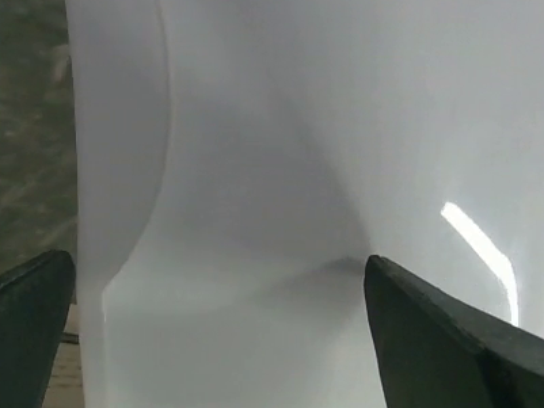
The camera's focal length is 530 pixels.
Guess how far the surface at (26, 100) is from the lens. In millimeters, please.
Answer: Looks like 349 millimeters.
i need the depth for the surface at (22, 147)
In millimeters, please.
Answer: Looks like 354 millimeters.
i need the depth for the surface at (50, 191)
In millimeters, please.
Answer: About 377 millimeters.
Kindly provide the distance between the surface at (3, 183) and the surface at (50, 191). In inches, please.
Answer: Approximately 1.4 inches.
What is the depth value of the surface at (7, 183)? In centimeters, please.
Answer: Somewhere near 35.1 centimeters.
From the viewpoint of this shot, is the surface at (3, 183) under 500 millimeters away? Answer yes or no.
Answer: yes
